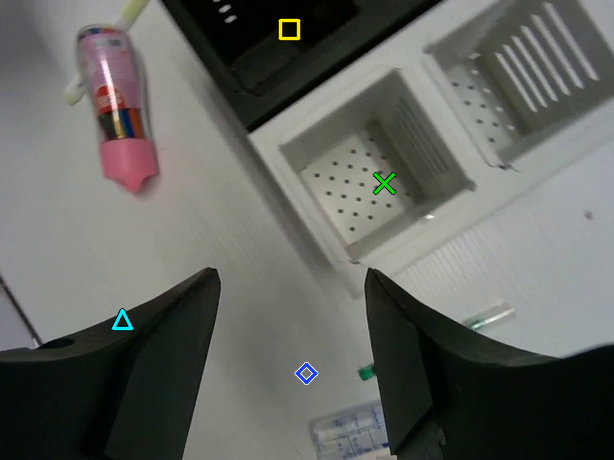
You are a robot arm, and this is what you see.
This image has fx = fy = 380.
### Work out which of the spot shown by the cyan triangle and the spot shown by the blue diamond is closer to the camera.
The spot shown by the cyan triangle sits closer.

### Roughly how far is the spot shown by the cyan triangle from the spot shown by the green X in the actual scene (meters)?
My estimate is 0.243 m.

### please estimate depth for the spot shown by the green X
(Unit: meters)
That's 0.301 m.

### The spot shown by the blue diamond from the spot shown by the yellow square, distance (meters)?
It's about 0.297 m.

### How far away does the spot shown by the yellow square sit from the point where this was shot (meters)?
The depth is 0.310 m.

